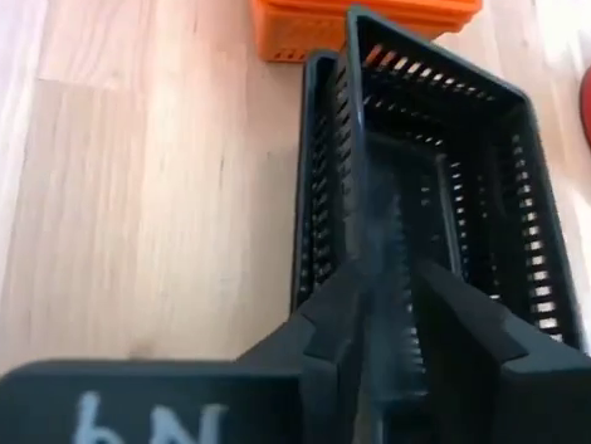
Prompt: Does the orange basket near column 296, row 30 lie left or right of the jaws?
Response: Left.

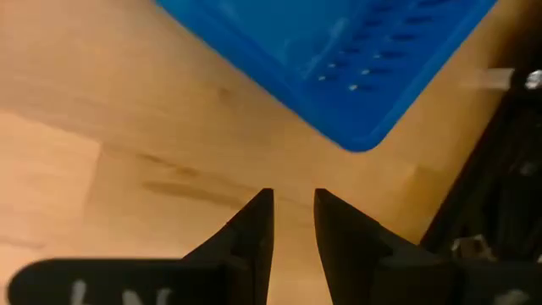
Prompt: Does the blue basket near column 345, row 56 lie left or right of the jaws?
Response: Right.

